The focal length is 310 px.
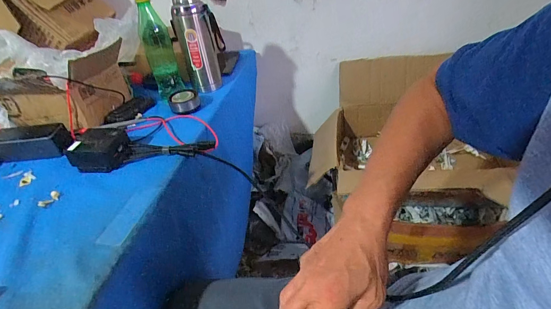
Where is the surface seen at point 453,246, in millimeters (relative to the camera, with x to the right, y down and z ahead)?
(499, 259, 850)

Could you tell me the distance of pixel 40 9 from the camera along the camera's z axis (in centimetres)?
75.7

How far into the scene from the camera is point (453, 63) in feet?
1.094

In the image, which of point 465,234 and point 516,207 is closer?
point 516,207

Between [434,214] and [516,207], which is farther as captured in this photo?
[434,214]

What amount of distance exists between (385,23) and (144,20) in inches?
25.69

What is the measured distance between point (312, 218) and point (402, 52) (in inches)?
23.79

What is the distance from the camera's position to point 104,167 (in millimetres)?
542

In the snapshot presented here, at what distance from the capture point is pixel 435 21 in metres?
0.848

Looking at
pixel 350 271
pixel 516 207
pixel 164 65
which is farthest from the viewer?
pixel 164 65

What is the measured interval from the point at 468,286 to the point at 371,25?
2.670 ft

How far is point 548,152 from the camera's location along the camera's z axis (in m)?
0.212

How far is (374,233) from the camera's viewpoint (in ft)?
1.004

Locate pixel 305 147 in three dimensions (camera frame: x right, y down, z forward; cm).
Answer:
(11.7, -2.9, 117.4)

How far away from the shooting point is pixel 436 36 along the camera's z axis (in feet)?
2.841

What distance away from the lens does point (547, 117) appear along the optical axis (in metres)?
0.215

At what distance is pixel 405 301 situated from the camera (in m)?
0.315

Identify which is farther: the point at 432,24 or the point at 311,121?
the point at 311,121

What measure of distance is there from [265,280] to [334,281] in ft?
0.677

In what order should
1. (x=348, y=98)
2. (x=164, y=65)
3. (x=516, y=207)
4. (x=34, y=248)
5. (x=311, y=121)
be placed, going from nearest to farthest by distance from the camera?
(x=516, y=207)
(x=34, y=248)
(x=164, y=65)
(x=348, y=98)
(x=311, y=121)

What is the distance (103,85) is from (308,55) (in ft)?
1.934

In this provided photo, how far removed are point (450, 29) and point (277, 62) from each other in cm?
50.9

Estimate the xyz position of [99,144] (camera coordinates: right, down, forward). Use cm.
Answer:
(-30.4, -1.7, 53.6)
